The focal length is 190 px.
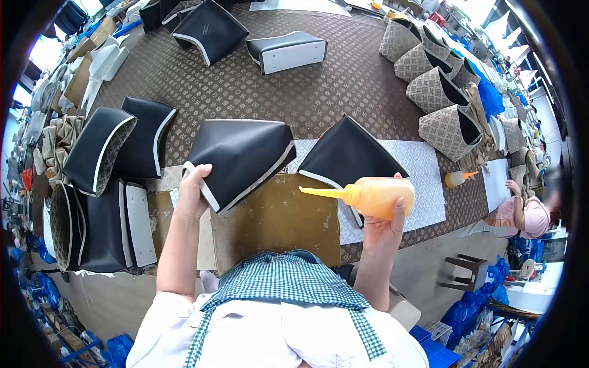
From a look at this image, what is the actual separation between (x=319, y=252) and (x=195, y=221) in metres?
0.393

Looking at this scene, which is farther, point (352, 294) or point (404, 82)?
point (404, 82)

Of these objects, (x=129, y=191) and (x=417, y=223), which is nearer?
(x=129, y=191)

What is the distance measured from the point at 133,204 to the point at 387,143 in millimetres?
960

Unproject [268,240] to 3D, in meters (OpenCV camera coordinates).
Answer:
(-0.059, 0.176, 0.561)

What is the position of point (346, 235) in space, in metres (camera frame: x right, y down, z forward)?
(0.195, 0.173, 0.586)

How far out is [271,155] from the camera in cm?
39.7

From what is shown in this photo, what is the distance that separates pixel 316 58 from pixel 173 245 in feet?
2.699

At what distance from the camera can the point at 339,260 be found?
563 millimetres

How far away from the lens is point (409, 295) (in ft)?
4.237

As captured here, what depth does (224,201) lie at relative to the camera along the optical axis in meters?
0.345

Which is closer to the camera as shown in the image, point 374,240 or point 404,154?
point 374,240

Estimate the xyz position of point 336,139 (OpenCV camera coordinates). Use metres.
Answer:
(0.152, -0.137, 0.563)

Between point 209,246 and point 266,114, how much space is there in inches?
19.55

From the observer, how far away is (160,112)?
1.894ft

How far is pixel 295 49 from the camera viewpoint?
0.598 metres

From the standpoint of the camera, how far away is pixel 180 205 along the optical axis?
0.302 m

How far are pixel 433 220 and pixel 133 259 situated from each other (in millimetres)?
1135

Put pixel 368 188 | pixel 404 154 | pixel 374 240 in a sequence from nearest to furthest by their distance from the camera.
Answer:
pixel 368 188 < pixel 374 240 < pixel 404 154

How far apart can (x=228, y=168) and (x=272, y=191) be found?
263mm

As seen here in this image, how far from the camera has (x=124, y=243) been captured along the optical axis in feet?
1.300

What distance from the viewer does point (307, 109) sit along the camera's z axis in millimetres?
660

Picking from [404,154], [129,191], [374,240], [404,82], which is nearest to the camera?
[374,240]
